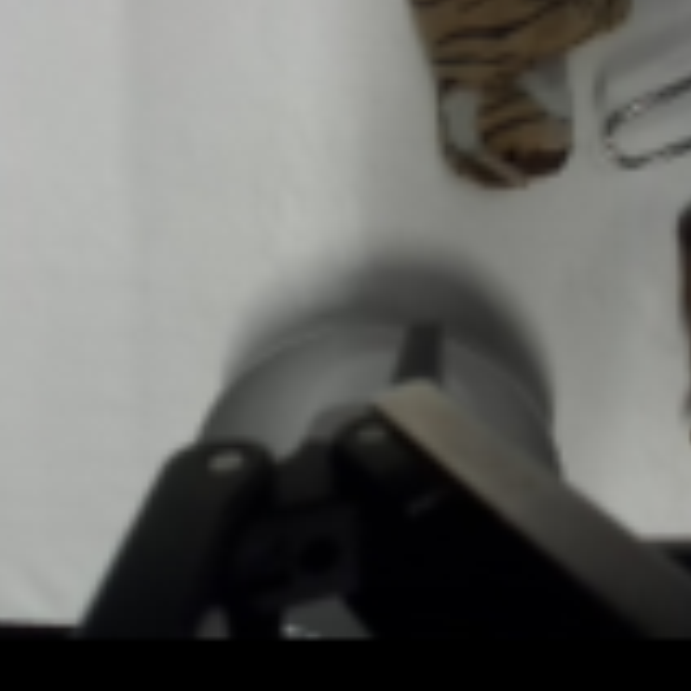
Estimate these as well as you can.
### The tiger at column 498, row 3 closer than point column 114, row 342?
yes

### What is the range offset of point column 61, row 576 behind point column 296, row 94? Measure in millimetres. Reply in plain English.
Point column 61, row 576 is farther by 140 mm.

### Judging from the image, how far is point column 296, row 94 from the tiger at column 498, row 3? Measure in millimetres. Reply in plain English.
Close to 120 mm.

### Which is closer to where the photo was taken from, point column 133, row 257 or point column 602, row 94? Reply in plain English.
Point column 602, row 94, it seems.

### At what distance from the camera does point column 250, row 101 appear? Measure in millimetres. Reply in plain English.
Approximately 391 mm.

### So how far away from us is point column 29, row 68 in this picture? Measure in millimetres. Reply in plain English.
Roughly 403 mm from the viewpoint.

